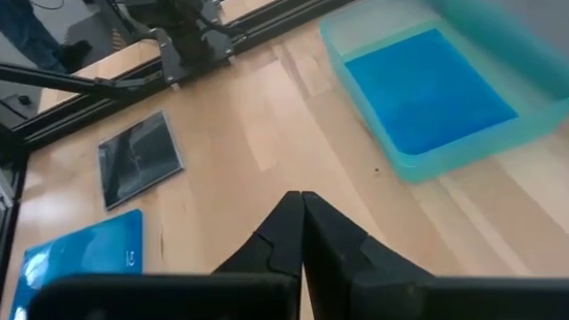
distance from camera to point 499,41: 41.2 cm
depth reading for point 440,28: 47.6 cm
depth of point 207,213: 41.1 cm
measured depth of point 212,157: 45.9 cm
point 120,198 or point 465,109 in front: Point 465,109
